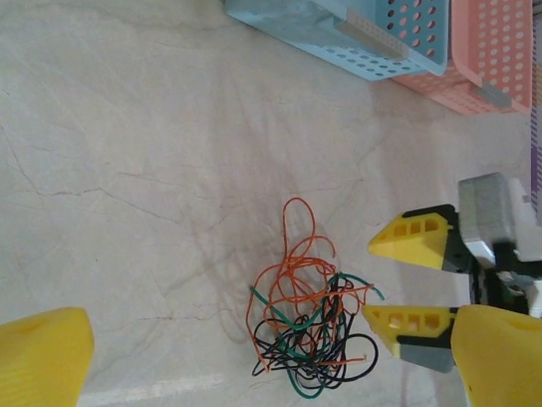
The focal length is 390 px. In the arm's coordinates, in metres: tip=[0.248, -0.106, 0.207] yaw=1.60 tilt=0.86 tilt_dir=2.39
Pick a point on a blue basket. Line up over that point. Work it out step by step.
Blue basket: at (361, 3)
Going straight down, the gripper lands at: (74, 264)
Error right in the image ~ 0.269 m
Error up in the image ~ 0.259 m
Image right, in the arm's axes = (cos(yaw), sin(yaw)) = (cos(1.60), sin(1.60)) = (-0.029, 1.000)
Image up, in the arm's axes = (-sin(yaw), cos(yaw)) = (-1.000, -0.029)
Move = error right * image right + error up * image up = 0.269 * (-0.029, 1.000) + 0.259 * (-1.000, -0.029) = (-0.267, 0.261) m
New position = tip + move = (0.248, -0.106) + (-0.267, 0.261) = (-0.019, 0.155) m
Distance to move = sqrt((-0.267)**2 + 0.261**2) = 0.373 m
Lined up before the move (within 0.02 m)? 0.373 >= 0.02, so no
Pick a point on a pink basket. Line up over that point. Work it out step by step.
Pink basket: at (474, 82)
Going straight down, the gripper lands at: (74, 264)
Error right in the image ~ 0.352 m
Error up in the image ~ 0.167 m
Image right, in the arm's axes = (cos(yaw), sin(yaw)) = (cos(1.60), sin(1.60)) = (-0.029, 1.000)
Image up, in the arm's axes = (-sin(yaw), cos(yaw)) = (-1.000, -0.029)
Move = error right * image right + error up * image up = 0.352 * (-0.029, 1.000) + 0.167 * (-1.000, -0.029) = (-0.177, 0.347) m
New position = tip + move = (0.248, -0.106) + (-0.177, 0.347) = (0.071, 0.241) m
Distance to move = sqrt((-0.177)**2 + 0.347**2) = 0.390 m
Lined up before the move (within 0.02 m)? 0.390 >= 0.02, so no
